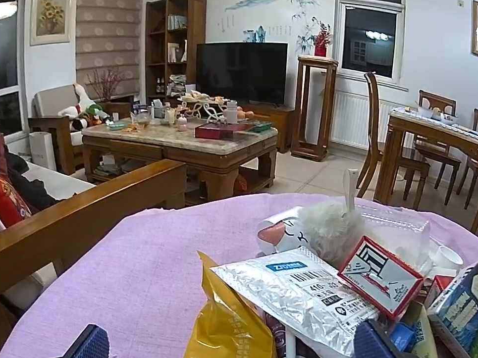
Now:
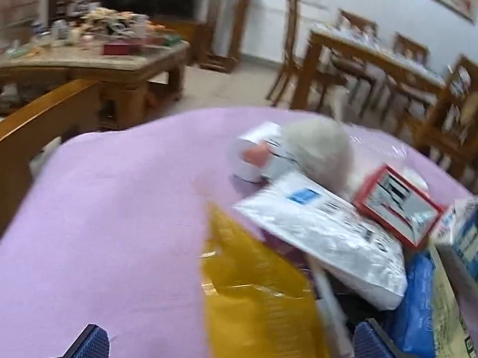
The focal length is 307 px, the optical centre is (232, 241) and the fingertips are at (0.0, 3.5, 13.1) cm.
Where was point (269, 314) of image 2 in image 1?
out of view
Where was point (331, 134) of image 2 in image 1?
[339, 214]
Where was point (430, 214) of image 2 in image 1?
[409, 281]
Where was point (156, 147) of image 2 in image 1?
[198, 225]
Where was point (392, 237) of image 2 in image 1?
[367, 305]
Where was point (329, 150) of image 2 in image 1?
[336, 228]
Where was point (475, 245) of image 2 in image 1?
[466, 313]
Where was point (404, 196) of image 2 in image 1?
[381, 265]
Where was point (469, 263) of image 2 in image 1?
[459, 332]
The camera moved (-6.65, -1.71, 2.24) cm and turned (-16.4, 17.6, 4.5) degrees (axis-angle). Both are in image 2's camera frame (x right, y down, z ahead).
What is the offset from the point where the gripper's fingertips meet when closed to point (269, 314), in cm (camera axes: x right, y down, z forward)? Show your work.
Match in image 1: out of view, so can't triangulate
Estimated depth ≈ 12.9 cm
Right of the camera = (x - centre x) · depth / focal length = (269 - 232) · 12.9 / 307 = 1.6 cm
Down from the camera = (y - centre y) · depth / focal length = (314 - 241) · 12.9 / 307 = 3.1 cm
From the fingertips = (right, down, depth) - fingertips = (1.6, 3.1, 12.9) - (0.0, 3.5, 13.1) = (1.6, -0.4, -0.2) cm
If I closed now, would that point be between the fingertips? yes
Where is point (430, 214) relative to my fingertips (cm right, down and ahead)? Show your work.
Match in image 1: (409, 281)
Lens distortion: too large to triangulate
Estimated depth ≈ 14.0 cm
Right of the camera ≈ 10.6 cm
Down from the camera ≈ -1.5 cm
From the fingertips = (right, down, depth) - fingertips = (10.6, -1.5, 14.0) - (0.0, 3.5, 13.1) = (10.6, -5.0, 0.9) cm
If I closed now, would that point be between the fingertips? no
